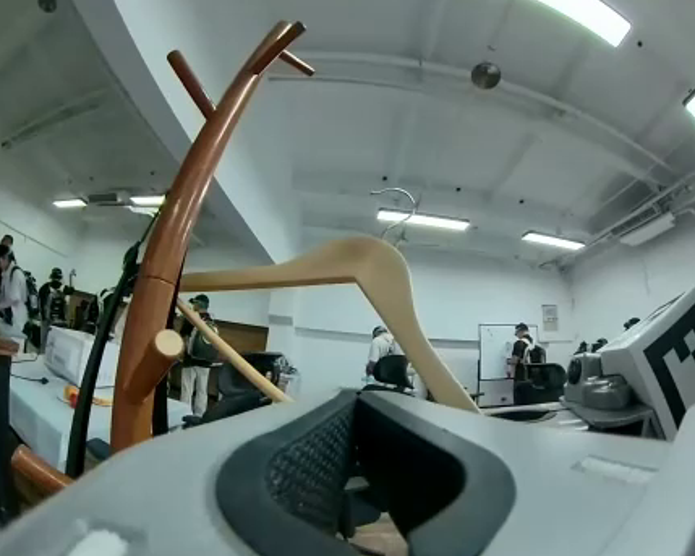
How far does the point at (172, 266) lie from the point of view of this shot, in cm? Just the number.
17.6
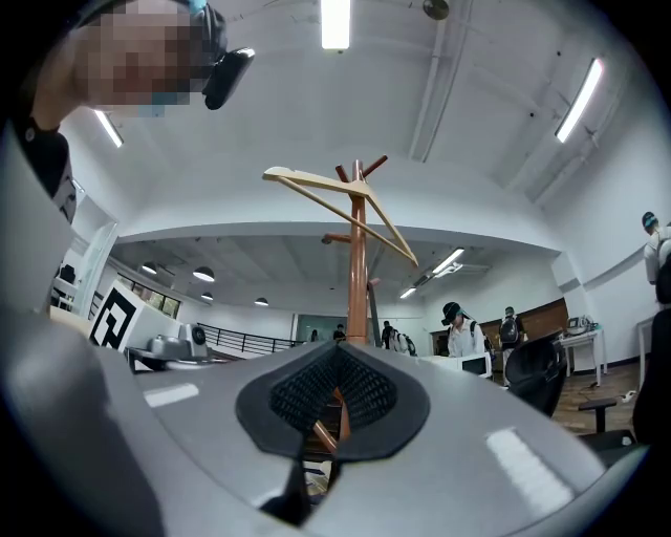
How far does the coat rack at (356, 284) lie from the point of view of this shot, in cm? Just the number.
25.8
